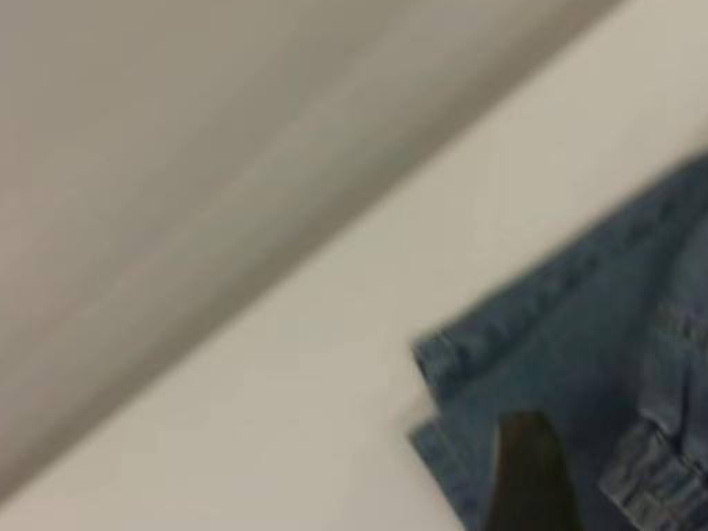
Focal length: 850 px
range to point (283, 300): 56 centimetres
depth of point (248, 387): 56 centimetres
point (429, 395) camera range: 52 centimetres
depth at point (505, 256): 52 centimetres
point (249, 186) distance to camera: 53 centimetres
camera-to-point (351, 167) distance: 58 centimetres
